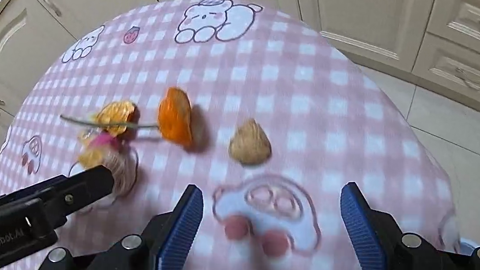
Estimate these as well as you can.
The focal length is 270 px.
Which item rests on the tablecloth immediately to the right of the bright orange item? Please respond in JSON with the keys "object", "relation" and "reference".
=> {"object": "small tan-brown lump", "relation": "right of", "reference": "bright orange item"}
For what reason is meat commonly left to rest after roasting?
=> Resting allows the meat to retain more of its juices when it is carved.
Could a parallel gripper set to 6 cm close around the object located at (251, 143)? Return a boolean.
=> True
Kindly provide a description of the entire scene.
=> A table is covered with a pink-and-white checked cloth decorated with cartoon images, including a car, and several small orange, yellow and brown items lie on it. Black gripper fingers with blue inner surfaces extend into the lower part of the view. Cream-coloured cabinets and a light tiled floor are visible in the background.
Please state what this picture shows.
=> The picture shows a robotic gripper above a table covered with a checked cloth, on which several small dried-looking items are lying.
